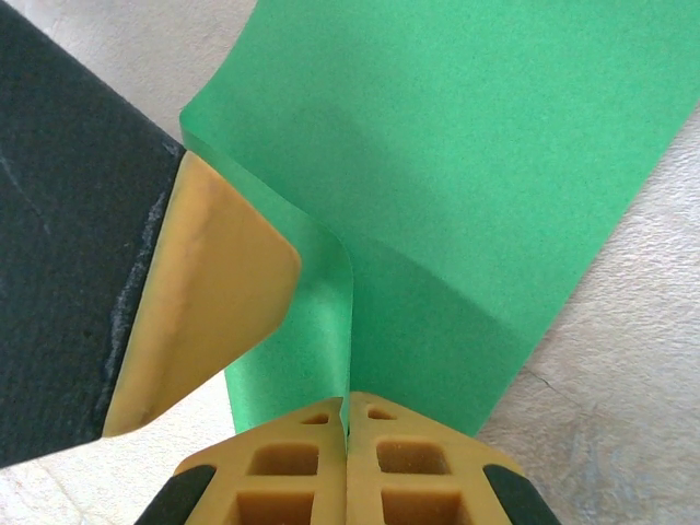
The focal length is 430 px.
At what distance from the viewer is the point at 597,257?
80 millimetres

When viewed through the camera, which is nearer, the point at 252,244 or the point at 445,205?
the point at 252,244

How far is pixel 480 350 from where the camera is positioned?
8.6 cm

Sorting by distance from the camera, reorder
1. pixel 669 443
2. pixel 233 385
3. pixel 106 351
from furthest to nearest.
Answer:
1. pixel 233 385
2. pixel 669 443
3. pixel 106 351

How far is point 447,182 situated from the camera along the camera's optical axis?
0.090 m

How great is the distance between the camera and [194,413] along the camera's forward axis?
112mm

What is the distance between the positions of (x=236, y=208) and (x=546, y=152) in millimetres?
61

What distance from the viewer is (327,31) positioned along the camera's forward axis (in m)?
0.103

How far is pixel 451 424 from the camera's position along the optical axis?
8.8 centimetres

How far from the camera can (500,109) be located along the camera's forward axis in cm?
8.7

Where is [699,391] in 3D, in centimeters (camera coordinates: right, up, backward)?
(6.1, -2.3, -7.4)

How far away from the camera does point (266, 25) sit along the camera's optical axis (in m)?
0.109

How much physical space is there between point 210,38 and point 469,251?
89mm

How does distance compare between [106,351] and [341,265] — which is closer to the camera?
[106,351]

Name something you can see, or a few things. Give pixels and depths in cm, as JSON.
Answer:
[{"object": "sheet", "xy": [461, 164], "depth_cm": 8.9}]

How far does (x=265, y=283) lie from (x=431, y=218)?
0.040 meters

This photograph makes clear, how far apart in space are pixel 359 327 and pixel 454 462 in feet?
0.122

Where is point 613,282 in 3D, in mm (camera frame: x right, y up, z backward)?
(49, -4, -79)
